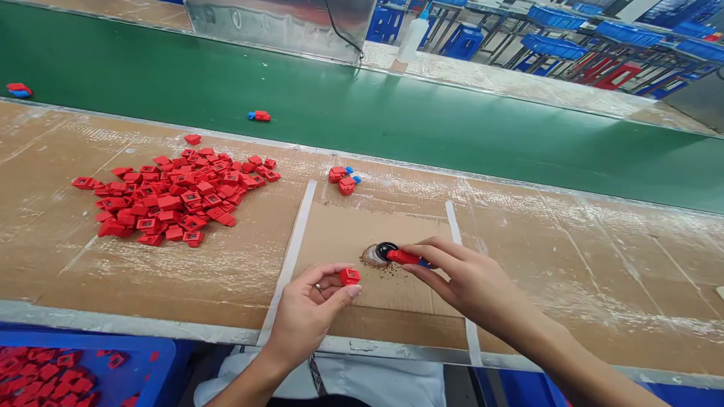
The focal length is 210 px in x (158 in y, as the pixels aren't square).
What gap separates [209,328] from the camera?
0.733 ft

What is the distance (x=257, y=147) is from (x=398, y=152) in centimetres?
32.2

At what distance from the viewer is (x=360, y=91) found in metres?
0.69

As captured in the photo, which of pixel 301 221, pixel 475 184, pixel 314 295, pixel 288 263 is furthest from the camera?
pixel 475 184

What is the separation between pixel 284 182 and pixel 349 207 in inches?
5.15

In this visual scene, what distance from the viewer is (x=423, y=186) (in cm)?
46.1

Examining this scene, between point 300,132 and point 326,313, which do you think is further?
point 300,132

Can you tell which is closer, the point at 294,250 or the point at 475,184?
the point at 294,250

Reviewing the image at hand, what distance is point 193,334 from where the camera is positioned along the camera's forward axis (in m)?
0.21

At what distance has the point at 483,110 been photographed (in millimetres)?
791

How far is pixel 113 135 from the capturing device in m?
0.32

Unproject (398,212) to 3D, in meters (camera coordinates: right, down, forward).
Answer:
(0.063, 0.022, 0.396)

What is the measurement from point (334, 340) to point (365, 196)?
0.28 m

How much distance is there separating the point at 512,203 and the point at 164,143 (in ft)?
2.40

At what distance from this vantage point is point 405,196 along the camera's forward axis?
43.0 cm

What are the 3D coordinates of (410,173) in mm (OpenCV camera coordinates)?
(103, -89, 479)

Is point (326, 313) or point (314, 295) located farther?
point (314, 295)

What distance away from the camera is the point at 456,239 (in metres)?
0.40

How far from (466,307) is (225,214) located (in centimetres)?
32.1

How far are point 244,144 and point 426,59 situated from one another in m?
1.07

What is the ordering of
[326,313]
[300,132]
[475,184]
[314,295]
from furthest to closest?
[475,184] → [300,132] → [314,295] → [326,313]

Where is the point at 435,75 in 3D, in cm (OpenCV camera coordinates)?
(29.5, -69.2, 89.0)

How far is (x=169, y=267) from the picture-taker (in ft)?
0.79
